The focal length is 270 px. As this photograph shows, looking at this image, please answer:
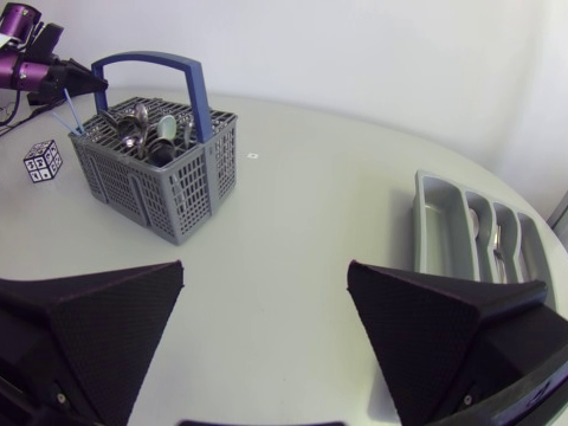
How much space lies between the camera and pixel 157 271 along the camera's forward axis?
3.40 inches

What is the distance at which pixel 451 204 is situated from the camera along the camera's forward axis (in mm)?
387

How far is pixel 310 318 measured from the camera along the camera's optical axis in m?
0.276

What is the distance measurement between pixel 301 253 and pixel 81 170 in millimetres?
445

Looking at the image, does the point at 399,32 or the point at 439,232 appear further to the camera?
the point at 399,32

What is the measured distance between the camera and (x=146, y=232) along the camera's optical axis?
1.094ft

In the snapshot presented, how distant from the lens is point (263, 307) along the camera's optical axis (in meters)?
0.281

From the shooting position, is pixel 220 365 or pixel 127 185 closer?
pixel 220 365

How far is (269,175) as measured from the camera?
44.4 centimetres

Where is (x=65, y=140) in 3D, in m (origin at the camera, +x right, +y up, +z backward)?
(-0.545, 0.177, -0.492)

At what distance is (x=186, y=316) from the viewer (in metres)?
0.261

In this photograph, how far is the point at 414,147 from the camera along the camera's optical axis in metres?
0.576

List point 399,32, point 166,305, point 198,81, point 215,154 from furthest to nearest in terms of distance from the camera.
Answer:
1. point 399,32
2. point 215,154
3. point 198,81
4. point 166,305

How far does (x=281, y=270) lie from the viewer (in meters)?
0.317

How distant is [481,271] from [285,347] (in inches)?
12.14

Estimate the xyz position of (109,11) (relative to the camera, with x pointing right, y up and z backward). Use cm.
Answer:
(-56.1, 65.4, -54.8)

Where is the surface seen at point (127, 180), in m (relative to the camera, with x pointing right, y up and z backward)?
(-0.184, 0.037, -0.277)

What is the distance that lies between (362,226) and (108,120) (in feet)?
1.305

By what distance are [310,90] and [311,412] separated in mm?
671

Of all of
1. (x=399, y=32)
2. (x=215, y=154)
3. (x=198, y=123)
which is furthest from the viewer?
(x=399, y=32)

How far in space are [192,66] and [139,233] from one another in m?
0.230

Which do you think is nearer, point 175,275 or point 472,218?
point 175,275

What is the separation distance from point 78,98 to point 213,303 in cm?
92.7
